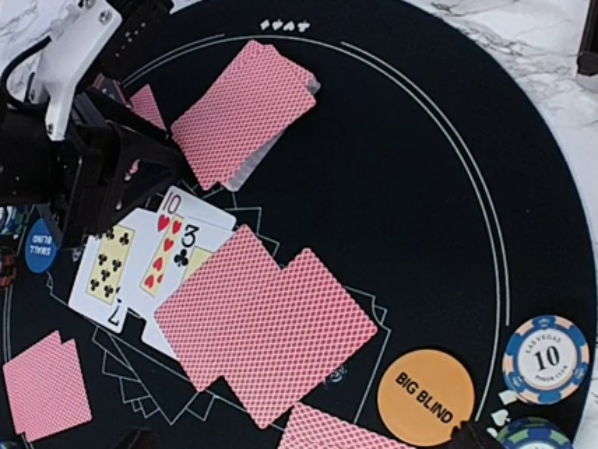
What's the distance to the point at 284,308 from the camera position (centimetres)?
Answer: 26.9
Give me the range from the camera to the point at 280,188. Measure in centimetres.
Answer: 29.0
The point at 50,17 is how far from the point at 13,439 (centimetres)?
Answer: 45.8
